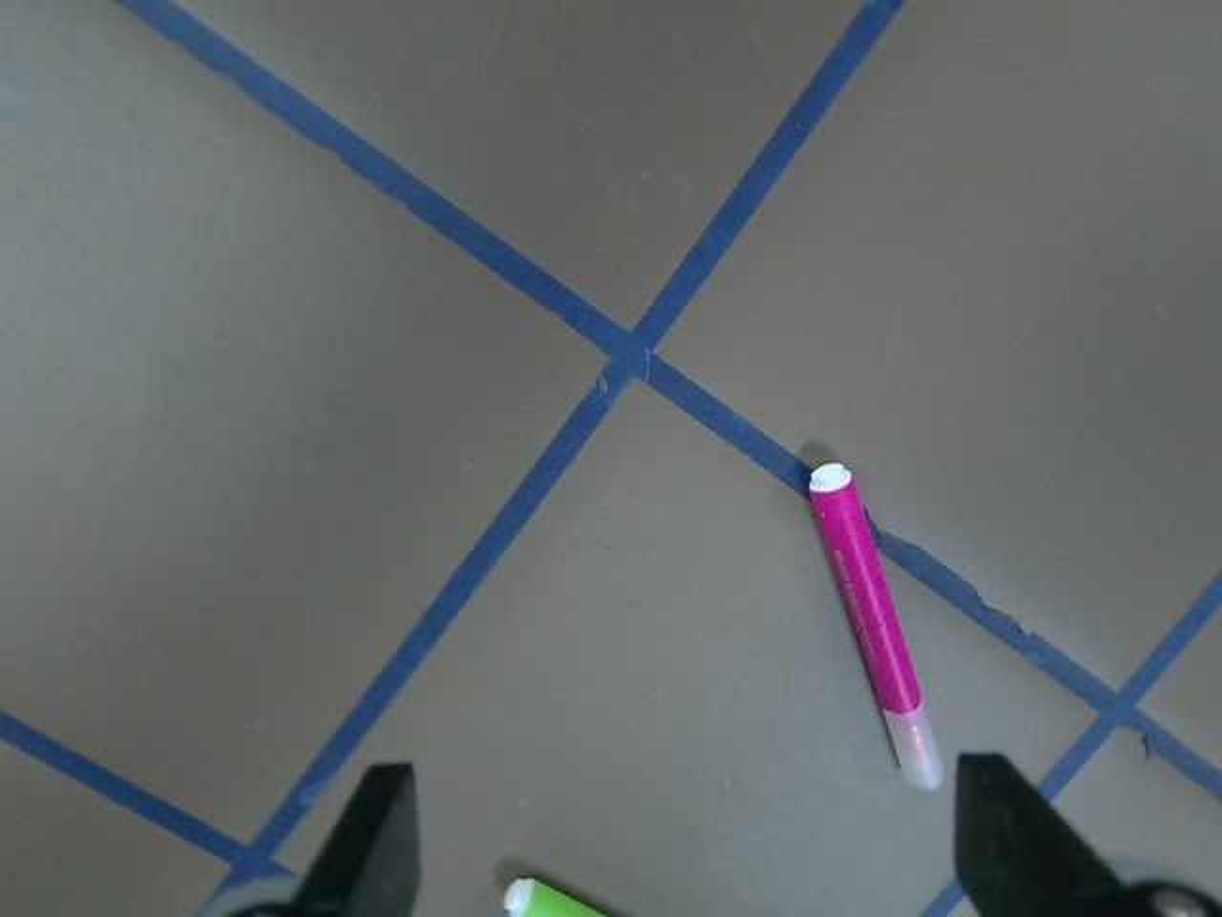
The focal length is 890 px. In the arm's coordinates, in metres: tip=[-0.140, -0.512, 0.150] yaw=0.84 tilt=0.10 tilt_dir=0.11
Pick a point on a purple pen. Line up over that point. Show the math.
Purple pen: at (833, 491)
Spot straight below the gripper: (616, 543)
Gap right in the picture: about 0.073 m
Gap up in the picture: about 0.019 m
Picture right, in the arm's axes = (cos(yaw), sin(yaw)) = (cos(0.84), sin(0.84)) = (0.667, 0.745)
Picture up, in the arm's axes = (-sin(yaw), cos(yaw)) = (-0.745, 0.667)
Move = gap right * picture right + gap up * picture up = 0.073 * (0.667, 0.745) + 0.019 * (-0.745, 0.667) = (0.035, 0.067) m
Goal = tip + move = (-0.140, -0.512) + (0.035, 0.067) = (-0.105, -0.445) m
Length of the move = sqrt(0.035^2 + 0.067^2) = 0.076 m
Lined up to begin with (within 0.02 m)? 0.076 >= 0.02, so no
